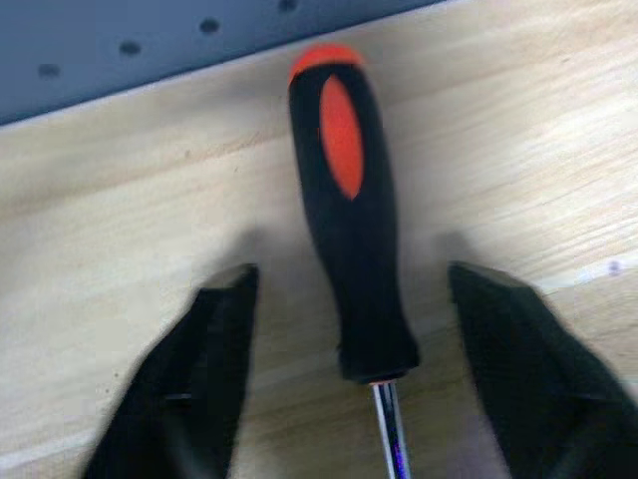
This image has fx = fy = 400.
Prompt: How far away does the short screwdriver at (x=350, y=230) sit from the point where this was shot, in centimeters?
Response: 9.9 centimeters

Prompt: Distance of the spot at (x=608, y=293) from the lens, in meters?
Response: 0.107 meters

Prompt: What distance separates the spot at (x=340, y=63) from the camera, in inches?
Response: 4.2 inches

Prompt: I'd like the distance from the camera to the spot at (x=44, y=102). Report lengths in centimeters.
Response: 13.3 centimeters

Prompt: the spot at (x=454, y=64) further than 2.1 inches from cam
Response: yes

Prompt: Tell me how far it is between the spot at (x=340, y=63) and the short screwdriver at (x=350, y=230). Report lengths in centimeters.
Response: 4.7 centimeters

